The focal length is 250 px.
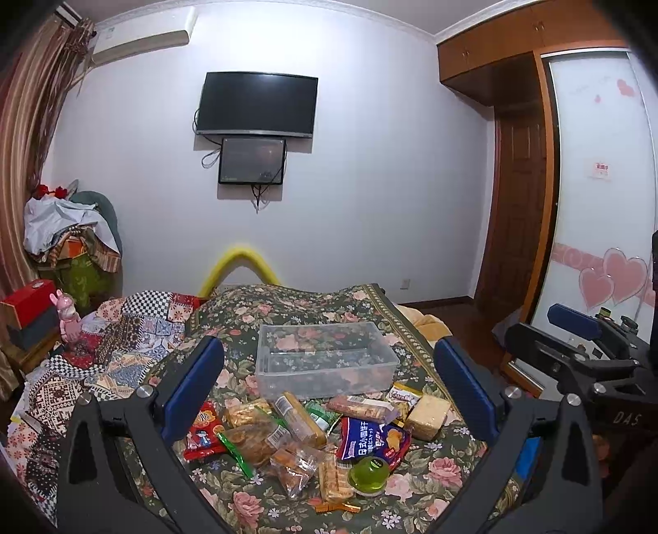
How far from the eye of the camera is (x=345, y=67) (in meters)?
1.369

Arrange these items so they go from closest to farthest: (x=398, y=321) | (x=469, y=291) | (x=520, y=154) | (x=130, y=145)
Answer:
1. (x=398, y=321)
2. (x=130, y=145)
3. (x=520, y=154)
4. (x=469, y=291)

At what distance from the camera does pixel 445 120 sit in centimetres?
169.8

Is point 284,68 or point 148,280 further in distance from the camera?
point 148,280

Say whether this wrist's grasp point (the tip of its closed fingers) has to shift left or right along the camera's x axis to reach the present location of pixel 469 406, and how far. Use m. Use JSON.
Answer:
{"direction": "right", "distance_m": 0.054}

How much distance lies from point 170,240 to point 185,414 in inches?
64.87

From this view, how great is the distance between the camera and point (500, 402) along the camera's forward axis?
62 mm

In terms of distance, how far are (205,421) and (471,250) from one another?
2.449 meters

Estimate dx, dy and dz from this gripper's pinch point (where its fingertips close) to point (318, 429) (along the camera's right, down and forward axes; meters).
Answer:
(-0.016, 0.189, 0.162)

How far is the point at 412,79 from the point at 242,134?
1371 mm

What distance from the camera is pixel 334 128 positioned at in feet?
4.913

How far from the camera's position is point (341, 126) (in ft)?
4.941

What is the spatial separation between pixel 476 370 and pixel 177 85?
189.7cm

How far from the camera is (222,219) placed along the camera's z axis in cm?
146.6

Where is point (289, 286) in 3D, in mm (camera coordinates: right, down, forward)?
(-276, 145, 1718)

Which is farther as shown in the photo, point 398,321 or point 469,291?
point 469,291

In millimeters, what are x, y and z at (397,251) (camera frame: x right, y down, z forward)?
(524, -106, 1903)

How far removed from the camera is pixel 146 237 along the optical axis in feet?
4.342

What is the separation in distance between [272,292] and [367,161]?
46.82 inches

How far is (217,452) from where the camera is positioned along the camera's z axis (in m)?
0.268

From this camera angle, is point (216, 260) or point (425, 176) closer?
point (216, 260)

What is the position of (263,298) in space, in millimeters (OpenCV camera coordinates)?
(-207, 105, 771)

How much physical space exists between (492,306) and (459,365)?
7.941 feet

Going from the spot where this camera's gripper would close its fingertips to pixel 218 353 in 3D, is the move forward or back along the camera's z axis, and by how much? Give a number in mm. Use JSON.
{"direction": "back", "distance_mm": 24}

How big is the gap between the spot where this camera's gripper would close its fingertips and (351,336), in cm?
45.0

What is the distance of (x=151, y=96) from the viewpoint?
1061 mm

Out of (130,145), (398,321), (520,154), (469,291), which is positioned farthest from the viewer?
(469,291)
